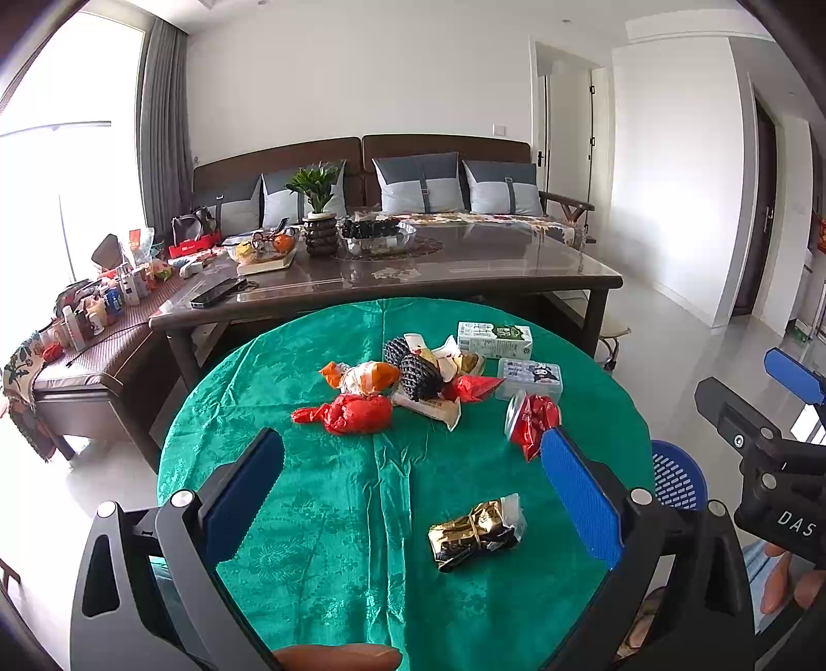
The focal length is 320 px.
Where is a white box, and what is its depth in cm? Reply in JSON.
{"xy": [494, 341], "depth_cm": 48.0}
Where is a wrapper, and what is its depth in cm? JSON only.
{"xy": [494, 525], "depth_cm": 23.1}
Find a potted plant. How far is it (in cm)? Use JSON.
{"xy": [314, 182], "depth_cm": 78.7}
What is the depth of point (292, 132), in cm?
177.5
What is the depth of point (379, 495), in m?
0.29
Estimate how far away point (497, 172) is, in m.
1.96
